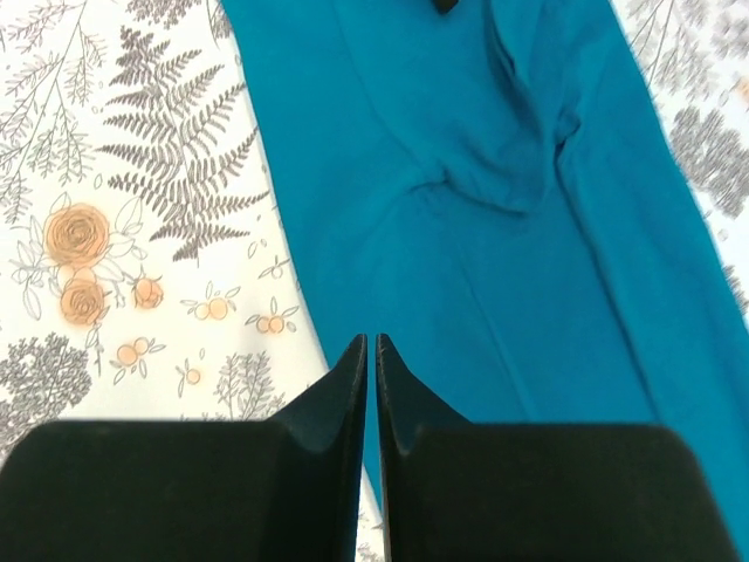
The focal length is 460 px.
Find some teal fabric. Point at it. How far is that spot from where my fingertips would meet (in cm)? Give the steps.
Where the fingertips would meet: at (370, 345), depth ≈ 14.9 cm
Teal fabric: at (487, 207), depth ≈ 28.2 cm
Forward = object depth - fingertip depth = 28.2 - 14.9 = 13.3 cm
Right of the fingertips ≈ 7.0 cm
Down from the fingertips ≈ -6.7 cm
Straight-line distance = √(forward² + right² + down²) = √(13.3² + 7.0² + (-6.7)²) = 16.5 cm
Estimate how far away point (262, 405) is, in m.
0.27
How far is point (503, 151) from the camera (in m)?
0.28
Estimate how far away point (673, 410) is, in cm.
27.3
